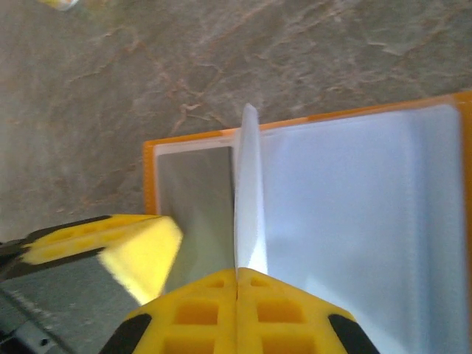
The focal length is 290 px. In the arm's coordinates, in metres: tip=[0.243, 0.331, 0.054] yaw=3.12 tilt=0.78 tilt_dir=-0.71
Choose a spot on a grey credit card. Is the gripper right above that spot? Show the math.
Grey credit card: pixel (195, 189)
Going straight down, the gripper lands at: (286, 260)
Error right in the picture ~ -0.050 m
Error up in the picture ~ 0.028 m
Picture right, in the arm's axes = (cos(yaw), sin(yaw)) = (cos(3.12), sin(3.12)) = (-1.000, 0.022)
Picture up, in the arm's axes = (-sin(yaw), cos(yaw)) = (-0.022, -1.000)
Move = error right * picture right + error up * picture up = -0.050 * (-1.000, 0.022) + 0.028 * (-0.022, -1.000) = (0.049, -0.029) m
Goal = tip + move = (0.243, 0.331) + (0.049, -0.029) = (0.292, 0.302) m
Length of the move = sqrt(0.049**2 + (-0.029)**2) = 0.057 m
Lined up (within 0.02 m)? 0.057 >= 0.02, so no
